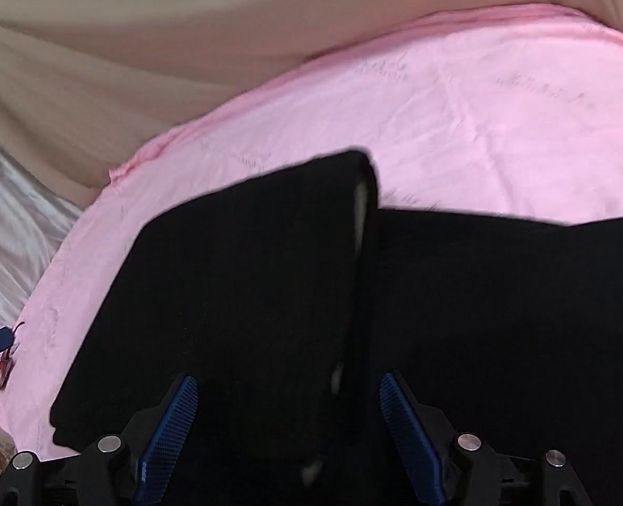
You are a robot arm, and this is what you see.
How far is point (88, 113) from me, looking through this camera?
The camera is 57.5 centimeters from point (88, 113).
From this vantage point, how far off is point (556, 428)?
Estimated at 7.7 centimeters.
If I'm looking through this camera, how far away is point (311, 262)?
Close to 15.7 centimeters.
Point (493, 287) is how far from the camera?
I'd say 12.2 centimeters.
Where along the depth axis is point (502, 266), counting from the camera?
Roughly 12.6 centimeters.
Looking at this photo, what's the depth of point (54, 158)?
I'd say 69.2 centimeters.
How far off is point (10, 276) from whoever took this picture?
It's about 60.8 centimeters away.
